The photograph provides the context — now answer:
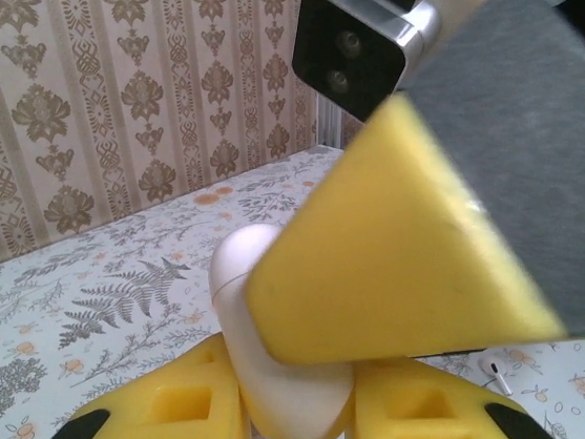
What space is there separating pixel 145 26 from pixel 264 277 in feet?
2.055

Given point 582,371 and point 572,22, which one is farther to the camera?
point 582,371

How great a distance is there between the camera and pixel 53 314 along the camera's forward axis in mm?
413

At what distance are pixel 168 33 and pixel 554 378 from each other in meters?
0.636

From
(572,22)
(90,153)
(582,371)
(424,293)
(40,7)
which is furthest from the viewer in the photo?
(90,153)

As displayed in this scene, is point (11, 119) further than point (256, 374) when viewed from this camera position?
Yes

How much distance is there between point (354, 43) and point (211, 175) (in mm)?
642

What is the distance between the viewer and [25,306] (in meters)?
0.425

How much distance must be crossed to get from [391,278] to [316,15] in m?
0.111

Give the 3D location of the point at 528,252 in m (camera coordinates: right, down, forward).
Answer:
(0.027, 0.004, 0.046)

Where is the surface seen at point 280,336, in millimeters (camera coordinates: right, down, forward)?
(-2, 17, 61)

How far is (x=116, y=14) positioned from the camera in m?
0.545

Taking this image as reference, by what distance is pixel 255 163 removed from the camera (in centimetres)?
82.3

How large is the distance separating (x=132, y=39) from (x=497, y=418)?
64.0 cm

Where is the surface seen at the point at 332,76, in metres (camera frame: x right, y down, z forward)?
(0.014, -0.052, 0.147)

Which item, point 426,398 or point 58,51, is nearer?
point 426,398

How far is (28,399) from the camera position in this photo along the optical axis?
0.323 metres

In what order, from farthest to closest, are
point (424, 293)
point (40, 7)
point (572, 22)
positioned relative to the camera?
1. point (40, 7)
2. point (572, 22)
3. point (424, 293)

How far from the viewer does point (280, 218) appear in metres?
0.593

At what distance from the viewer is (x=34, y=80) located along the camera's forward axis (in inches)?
19.61

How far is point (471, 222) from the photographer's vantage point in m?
0.047

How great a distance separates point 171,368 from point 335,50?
0.367ft

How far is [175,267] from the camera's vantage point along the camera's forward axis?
48.5cm
